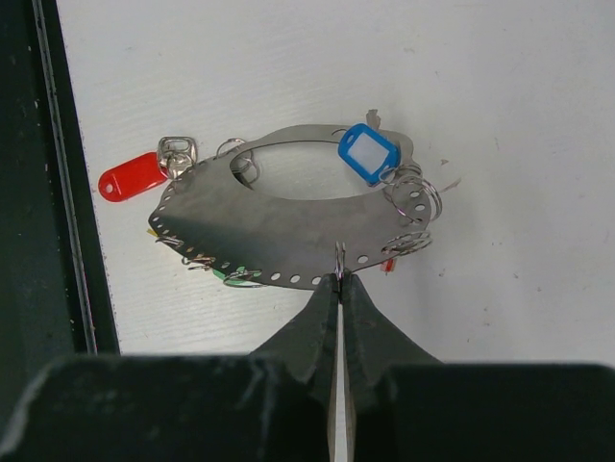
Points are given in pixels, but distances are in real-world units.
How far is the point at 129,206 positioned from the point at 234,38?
5.21 inches

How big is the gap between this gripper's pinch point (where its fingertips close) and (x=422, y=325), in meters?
0.130

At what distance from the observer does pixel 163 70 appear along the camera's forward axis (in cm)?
28.9

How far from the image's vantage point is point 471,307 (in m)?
0.253

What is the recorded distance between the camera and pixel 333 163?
0.887ft

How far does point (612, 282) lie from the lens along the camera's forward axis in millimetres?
243

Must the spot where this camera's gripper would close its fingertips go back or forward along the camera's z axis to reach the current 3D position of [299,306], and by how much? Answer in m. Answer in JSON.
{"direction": "forward", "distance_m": 0.118}

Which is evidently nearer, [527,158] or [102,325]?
[527,158]

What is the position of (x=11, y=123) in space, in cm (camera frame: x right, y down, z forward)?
(-20.2, -7.3, 30.1)

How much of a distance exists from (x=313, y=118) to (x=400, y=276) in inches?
4.61

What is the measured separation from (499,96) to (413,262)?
0.122 m

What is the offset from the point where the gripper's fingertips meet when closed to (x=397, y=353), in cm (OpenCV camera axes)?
(0.5, 0.5, -7.0)

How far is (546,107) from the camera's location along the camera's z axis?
256mm

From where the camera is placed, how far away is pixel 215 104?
283 mm

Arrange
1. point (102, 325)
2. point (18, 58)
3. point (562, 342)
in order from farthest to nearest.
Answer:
1. point (18, 58)
2. point (102, 325)
3. point (562, 342)

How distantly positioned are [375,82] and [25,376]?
11.81 inches

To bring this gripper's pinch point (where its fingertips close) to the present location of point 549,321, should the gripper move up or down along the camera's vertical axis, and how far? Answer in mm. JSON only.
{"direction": "down", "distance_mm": 38}

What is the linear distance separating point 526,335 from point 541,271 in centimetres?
4.1

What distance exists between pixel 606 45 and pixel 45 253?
0.396 m

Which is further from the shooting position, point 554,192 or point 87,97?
point 87,97

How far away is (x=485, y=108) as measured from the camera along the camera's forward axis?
0.854ft

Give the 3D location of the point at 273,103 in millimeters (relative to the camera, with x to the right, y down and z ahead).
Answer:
(-22, -84, 278)

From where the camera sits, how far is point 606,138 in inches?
9.82

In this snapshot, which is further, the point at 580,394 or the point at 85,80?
the point at 85,80

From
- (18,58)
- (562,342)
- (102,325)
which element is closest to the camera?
(562,342)

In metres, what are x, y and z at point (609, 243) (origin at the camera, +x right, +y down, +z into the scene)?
(0.192, 0.008, 0.245)

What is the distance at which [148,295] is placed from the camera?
0.279 meters
